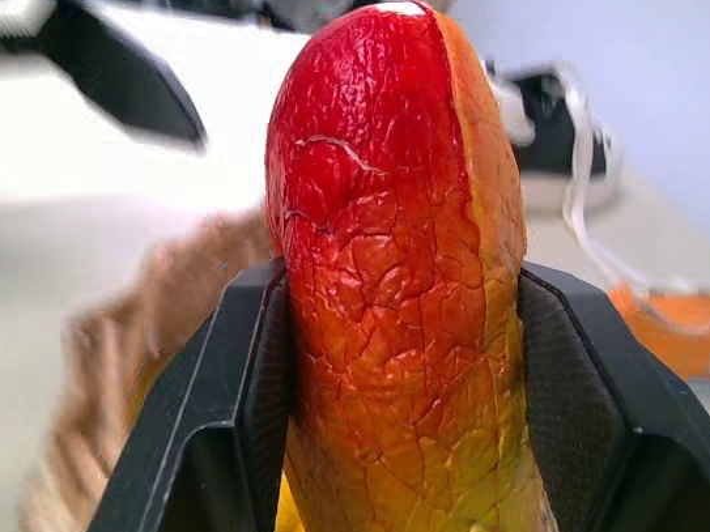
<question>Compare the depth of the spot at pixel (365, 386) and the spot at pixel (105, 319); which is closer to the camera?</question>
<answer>the spot at pixel (365, 386)</answer>
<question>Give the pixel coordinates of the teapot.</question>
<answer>I don't see the teapot anywhere in the frame.</answer>
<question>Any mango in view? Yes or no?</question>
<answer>yes</answer>
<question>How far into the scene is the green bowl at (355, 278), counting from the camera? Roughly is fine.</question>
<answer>I don't see a green bowl.</answer>
